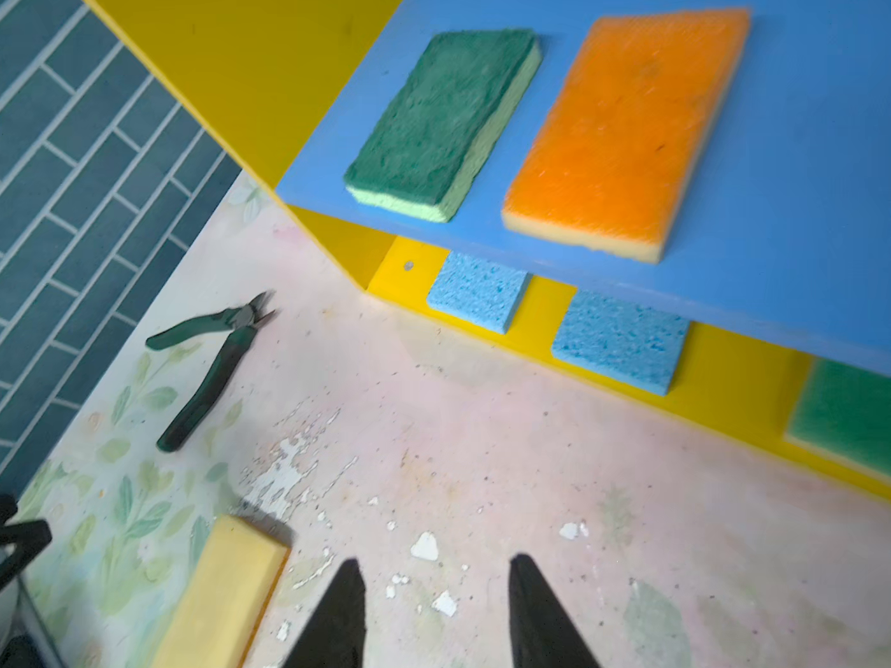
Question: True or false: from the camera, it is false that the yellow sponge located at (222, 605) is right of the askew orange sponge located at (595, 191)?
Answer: True.

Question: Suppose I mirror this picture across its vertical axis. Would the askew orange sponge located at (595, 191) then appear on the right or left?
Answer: Left.

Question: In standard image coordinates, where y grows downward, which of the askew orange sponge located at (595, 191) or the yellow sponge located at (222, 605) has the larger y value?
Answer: The yellow sponge.

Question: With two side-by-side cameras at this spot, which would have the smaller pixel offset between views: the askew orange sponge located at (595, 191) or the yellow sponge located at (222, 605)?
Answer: The yellow sponge.

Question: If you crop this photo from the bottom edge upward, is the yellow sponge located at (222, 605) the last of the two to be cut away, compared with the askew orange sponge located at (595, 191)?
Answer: No.

